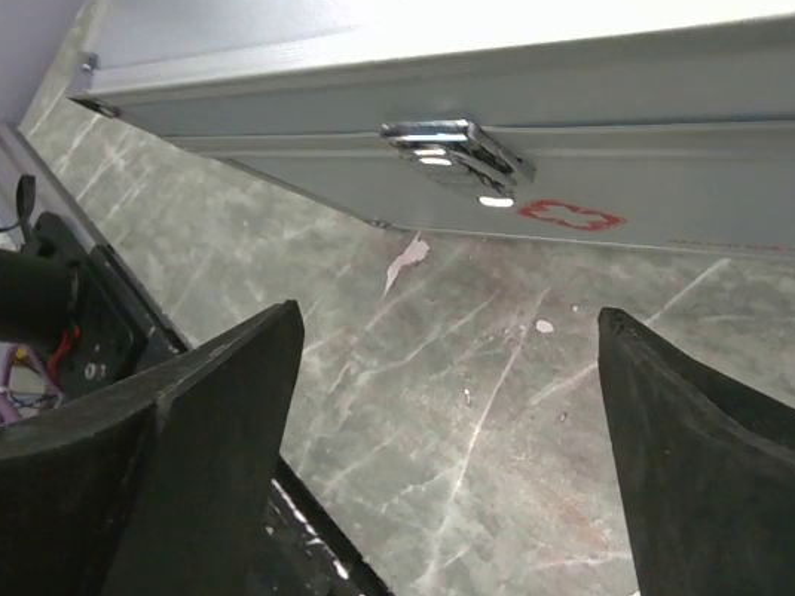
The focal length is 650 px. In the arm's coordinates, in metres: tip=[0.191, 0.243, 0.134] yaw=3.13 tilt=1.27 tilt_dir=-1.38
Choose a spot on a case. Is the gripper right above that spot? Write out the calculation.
Case: pixel (673, 67)
Spot straight below the gripper: (630, 377)
Offset right in the image ≈ 0.064 m
Offset up in the image ≈ 0.031 m
Image right, in the arm's axes = (cos(yaw), sin(yaw)) = (cos(3.13), sin(3.13)) = (-1.000, 0.012)
Image up, in the arm's axes = (-sin(yaw), cos(yaw)) = (-0.012, -1.000)
Move = offset right × image right + offset up × image up = 0.064 × (-1.000, 0.012) + 0.031 × (-0.012, -1.000) = (-0.064, -0.030) m
Target = tip + move = (0.191, 0.243) + (-0.064, -0.030) = (0.127, 0.213) m
Distance to move = √((-0.064)² + (-0.030)²) = 0.071 m
Lined up (within 0.02 m)? 0.071 ≥ 0.02, so no
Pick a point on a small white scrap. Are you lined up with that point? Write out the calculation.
Small white scrap: pixel (416, 250)
Spot straight below the gripper: (630, 377)
Offset right in the image ≈ -0.102 m
Offset up in the image ≈ 0.068 m
Image right, in the arm's axes = (cos(yaw), sin(yaw)) = (cos(3.13), sin(3.13)) = (-1.000, 0.012)
Image up, in the arm's axes = (-sin(yaw), cos(yaw)) = (-0.012, -1.000)
Move = offset right × image right + offset up × image up = -0.102 × (-1.000, 0.012) + 0.068 × (-0.012, -1.000) = (0.101, -0.069) m
Target = tip + move = (0.191, 0.243) + (0.101, -0.069) = (0.292, 0.174) m
Distance to move = √(0.101² + (-0.069)²) = 0.122 m
Lined up (within 0.02 m)? 0.122 ≥ 0.02, so no
